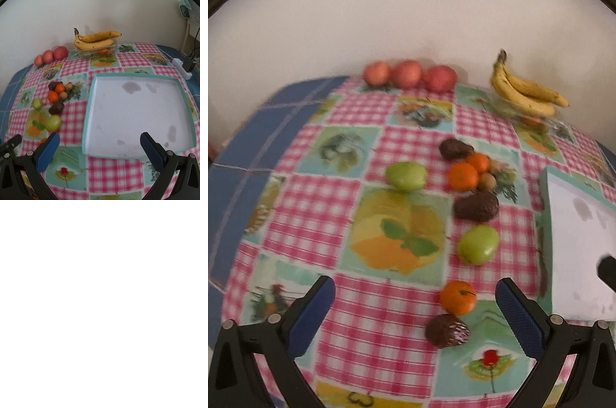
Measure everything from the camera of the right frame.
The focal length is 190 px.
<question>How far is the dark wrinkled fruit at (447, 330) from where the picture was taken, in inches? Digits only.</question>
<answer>5.7</answer>
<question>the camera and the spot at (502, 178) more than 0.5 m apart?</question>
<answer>no</answer>
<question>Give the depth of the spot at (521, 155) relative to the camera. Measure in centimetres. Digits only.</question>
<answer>30.3</answer>
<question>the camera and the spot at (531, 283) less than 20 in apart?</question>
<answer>yes</answer>
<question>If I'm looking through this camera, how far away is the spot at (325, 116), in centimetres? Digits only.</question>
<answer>34.3</answer>
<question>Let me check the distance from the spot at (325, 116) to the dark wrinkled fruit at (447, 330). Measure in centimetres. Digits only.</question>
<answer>41.6</answer>
